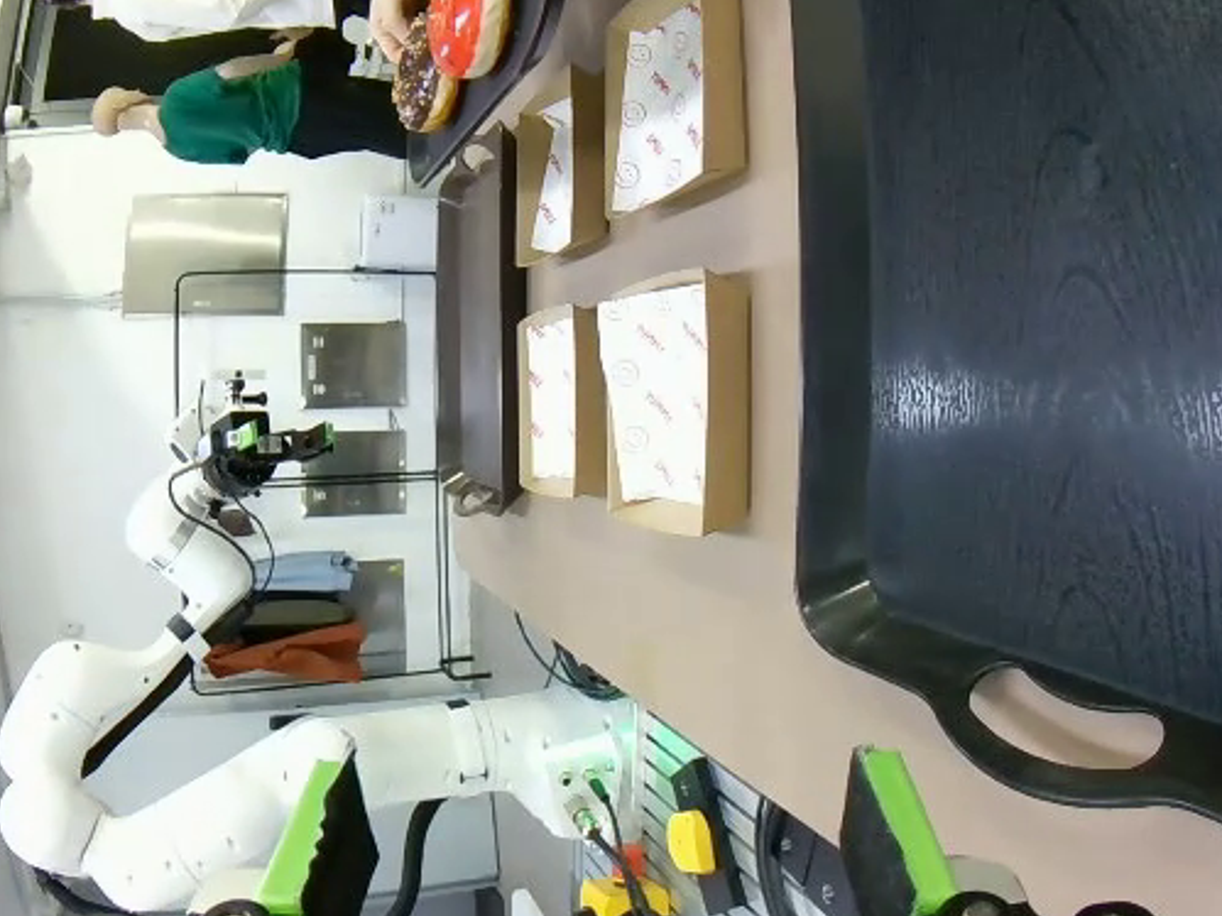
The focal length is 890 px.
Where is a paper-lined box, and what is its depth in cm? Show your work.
Location: (559, 341)
Opposite edges: (560, 307), (564, 495)
Span in the image = sqrt((564 - 560)**2 + (495 - 307)**2) = 188 px
Actual span ~ 14.5 cm
Distance = focal length * actual span / span in the image = 890 * 14.5 / 188 = 68.6 cm
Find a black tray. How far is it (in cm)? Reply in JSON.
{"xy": [1086, 434], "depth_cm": 26.3}
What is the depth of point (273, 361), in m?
3.824
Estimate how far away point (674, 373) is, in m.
0.496
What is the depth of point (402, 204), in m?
3.895
